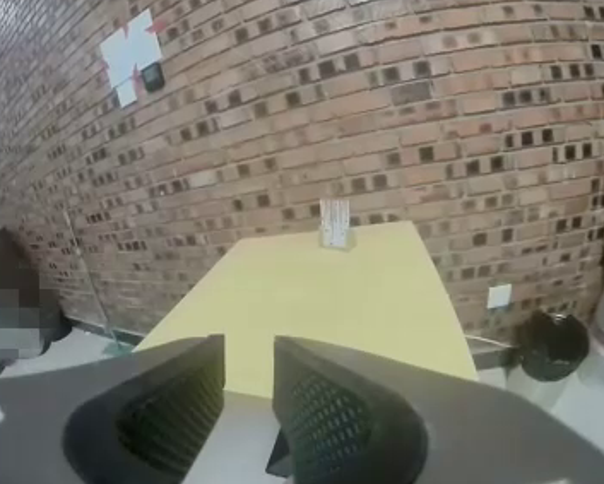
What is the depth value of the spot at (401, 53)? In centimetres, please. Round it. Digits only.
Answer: 61
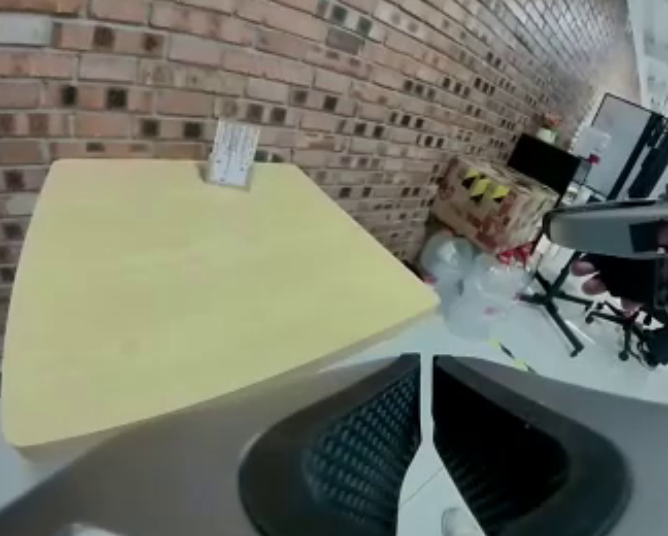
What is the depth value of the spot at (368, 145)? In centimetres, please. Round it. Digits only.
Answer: 100
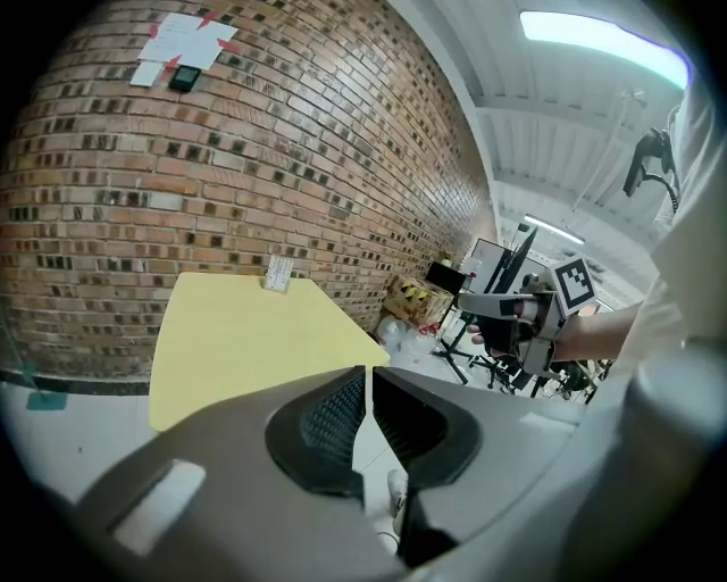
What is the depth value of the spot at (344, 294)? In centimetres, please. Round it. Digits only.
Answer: 116
